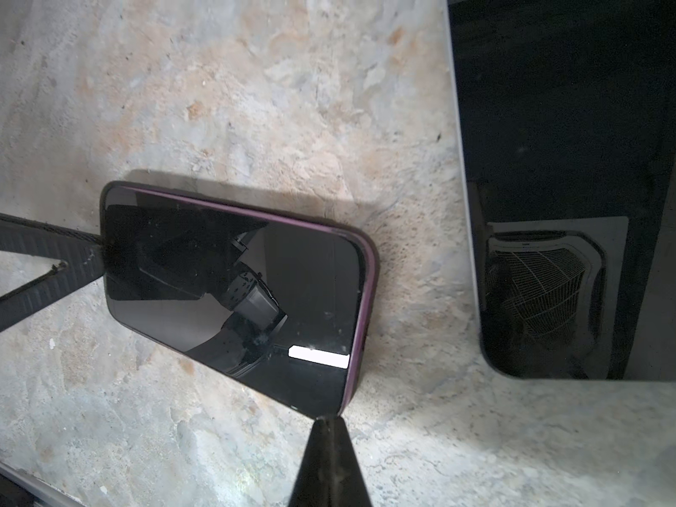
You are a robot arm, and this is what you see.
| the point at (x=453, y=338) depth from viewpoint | 0.105 m |
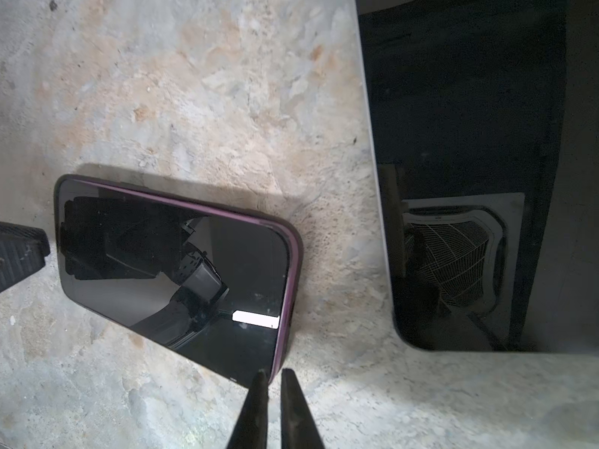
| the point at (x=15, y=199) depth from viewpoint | 0.158 m |
